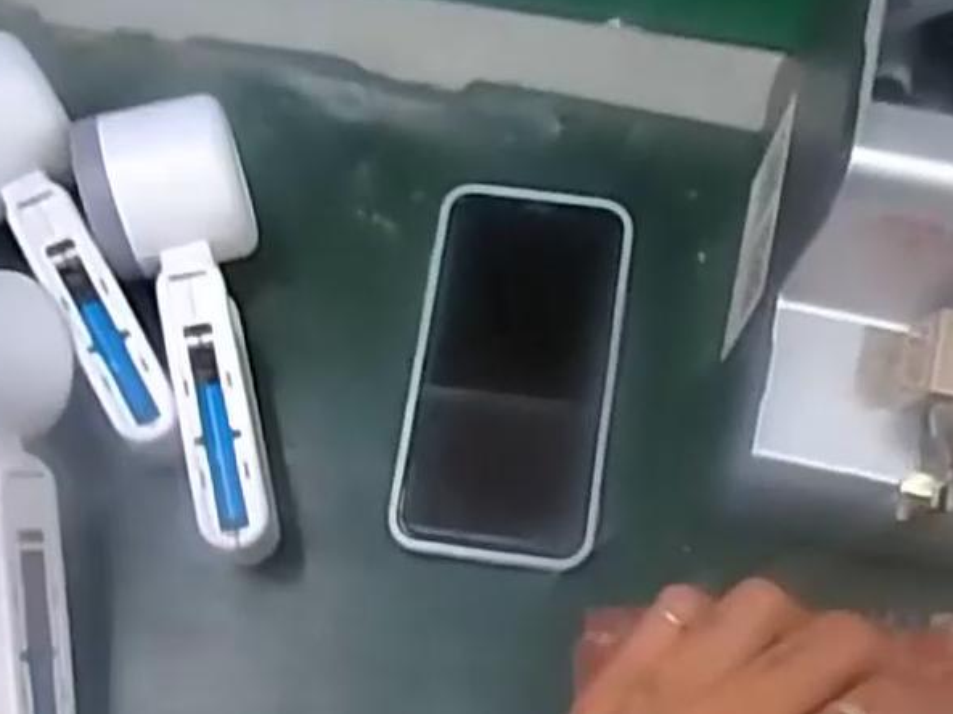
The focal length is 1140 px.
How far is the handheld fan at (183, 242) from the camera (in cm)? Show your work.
Opposite edges: (135, 105), (262, 562)
Real size parallel to the image plane ≈ 16.7 cm
Size in pixels = √((262 - 135)² + (562 - 105)²) = 474 px
Distance = focal length × real size / size in pixels = 1140 × 16.7 / 474 = 40.2 cm
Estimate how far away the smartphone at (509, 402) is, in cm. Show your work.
Opposite edges: (538, 190), (488, 566)
Real size parallel to the image plane ≈ 14.1 cm
Size in pixels = √((538 - 488)² + (566 - 190)²) = 379 px
Distance = focal length × real size / size in pixels = 1140 × 14.1 / 379 = 42.4 cm
